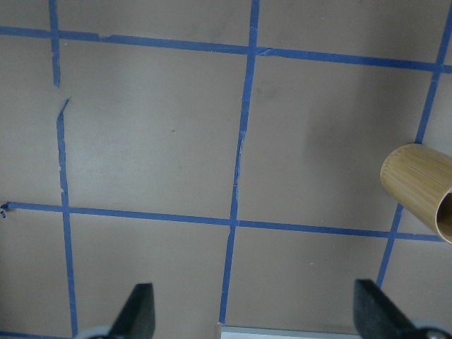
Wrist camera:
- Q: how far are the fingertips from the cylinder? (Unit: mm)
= 314
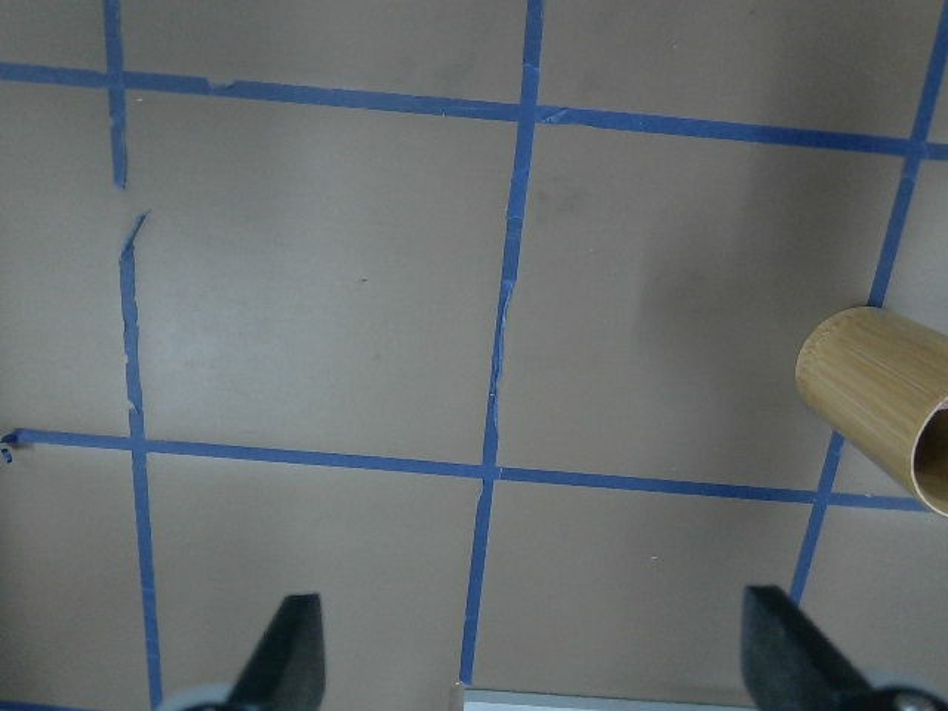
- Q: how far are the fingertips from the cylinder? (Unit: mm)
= 316
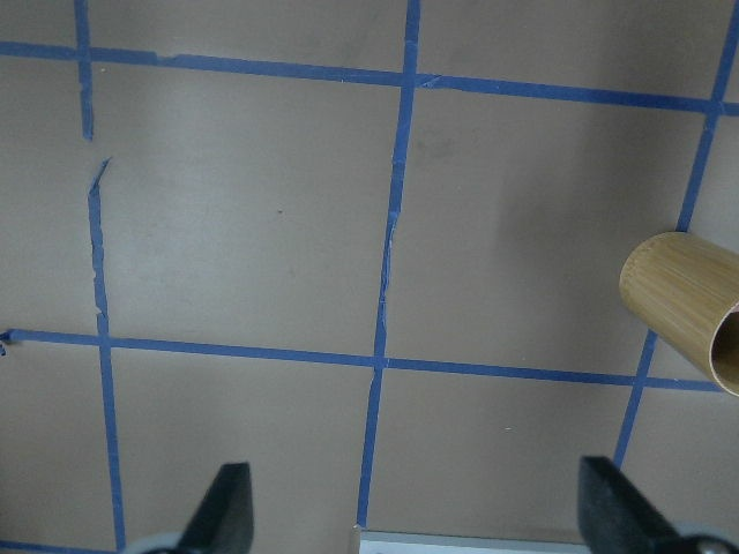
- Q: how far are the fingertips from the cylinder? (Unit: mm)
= 310
